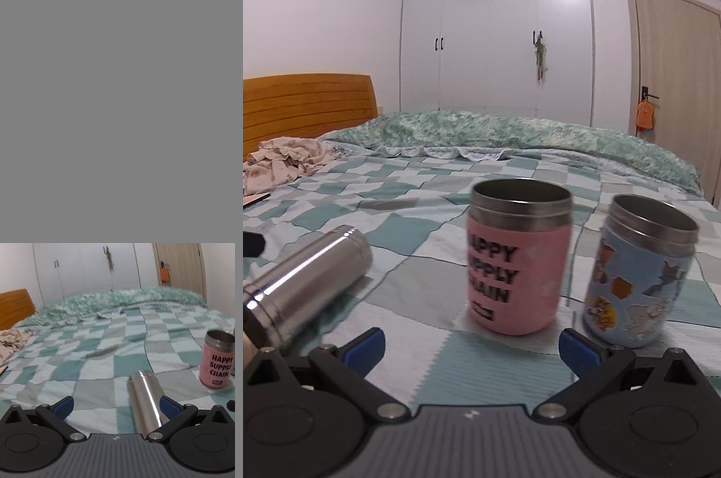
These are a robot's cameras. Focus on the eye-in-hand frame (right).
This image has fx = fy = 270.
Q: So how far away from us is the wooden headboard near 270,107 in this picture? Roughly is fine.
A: 109cm.
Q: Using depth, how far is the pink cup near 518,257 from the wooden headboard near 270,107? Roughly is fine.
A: 174cm.
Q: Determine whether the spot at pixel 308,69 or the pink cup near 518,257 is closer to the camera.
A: The pink cup near 518,257.
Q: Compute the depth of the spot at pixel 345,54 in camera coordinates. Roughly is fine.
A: 157cm.
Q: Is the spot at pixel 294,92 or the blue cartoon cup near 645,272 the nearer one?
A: The blue cartoon cup near 645,272.
